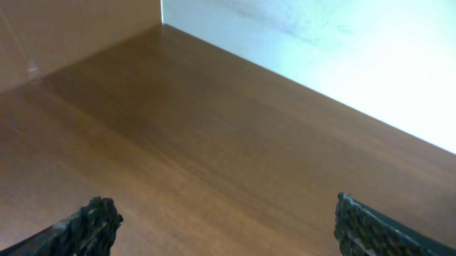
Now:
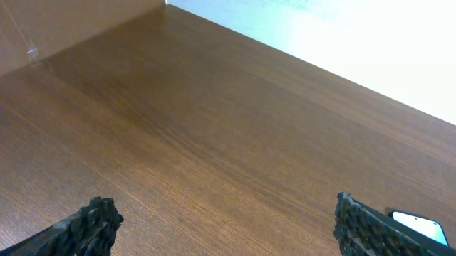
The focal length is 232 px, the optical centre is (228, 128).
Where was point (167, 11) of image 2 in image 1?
[163, 31]
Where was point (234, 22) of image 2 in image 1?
[227, 43]
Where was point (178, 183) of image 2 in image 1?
[172, 199]
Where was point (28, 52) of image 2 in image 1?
[28, 70]
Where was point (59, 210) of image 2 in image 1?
hidden
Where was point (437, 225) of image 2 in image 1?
hidden
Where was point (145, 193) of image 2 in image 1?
[140, 209]
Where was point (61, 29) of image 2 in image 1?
[62, 48]
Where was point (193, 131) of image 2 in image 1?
[187, 148]
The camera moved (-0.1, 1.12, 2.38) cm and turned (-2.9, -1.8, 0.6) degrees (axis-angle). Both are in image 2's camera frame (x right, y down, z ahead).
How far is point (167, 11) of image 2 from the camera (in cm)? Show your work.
Match in image 1: (163, 31)
Lens distortion: small
With the camera's turn undone = (163, 31) rotated by (2.9, 1.8, -0.6) degrees = (168, 18)
Disparity in y = 18 - 11 = 7 px, too small to triangulate
Estimated depth ≈ 68.0 cm
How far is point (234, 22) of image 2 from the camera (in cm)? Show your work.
Match in image 1: (227, 43)
Lens distortion: small
With the camera's turn undone = (227, 43) rotated by (2.9, 1.8, -0.6) degrees = (233, 29)
Disparity in y = 29 - 22 = 7 px, too small to triangulate
Estimated depth ≈ 64.7 cm
